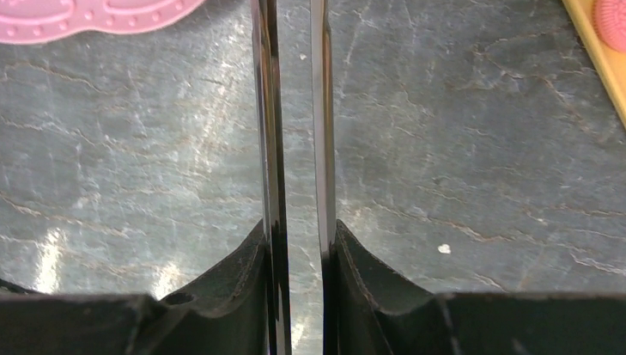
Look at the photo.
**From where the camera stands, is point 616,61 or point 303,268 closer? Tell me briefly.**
Point 616,61 is the nearer one.

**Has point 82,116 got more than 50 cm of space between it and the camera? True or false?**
False.

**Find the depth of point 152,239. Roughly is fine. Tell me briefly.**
The depth is 23 cm.

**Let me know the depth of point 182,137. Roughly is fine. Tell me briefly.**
Around 21 cm.

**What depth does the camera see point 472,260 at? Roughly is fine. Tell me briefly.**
Roughly 22 cm.

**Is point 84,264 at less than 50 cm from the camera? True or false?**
True.

